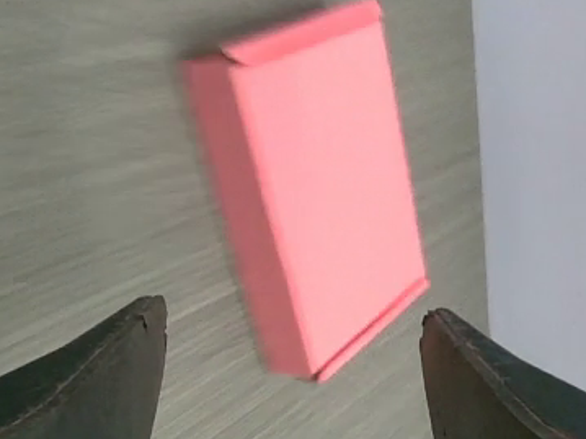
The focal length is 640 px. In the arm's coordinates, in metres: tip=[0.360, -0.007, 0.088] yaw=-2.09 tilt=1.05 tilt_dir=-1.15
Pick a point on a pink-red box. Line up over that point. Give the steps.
Pink-red box: pixel (294, 105)
Where the gripper would land: (114, 279)
Offset right in the image ≈ 0.062 m
Offset up in the image ≈ 0.059 m
Image right, in the arm's axes = (cos(yaw), sin(yaw)) = (cos(-2.09), sin(-2.09)) = (-0.496, -0.868)
Image up, in the arm's axes = (-sin(yaw), cos(yaw)) = (0.868, -0.496)
Move = offset right × image right + offset up × image up = 0.062 × (-0.496, -0.868) + 0.059 × (0.868, -0.496) = (0.020, -0.083) m
New position = tip + move = (0.360, -0.007) + (0.020, -0.083) = (0.380, -0.090) m
Length of the move = √(0.020² + (-0.083)²) = 0.085 m
Lined up before moving (within 0.02 m)? 0.085 ≥ 0.02, so no
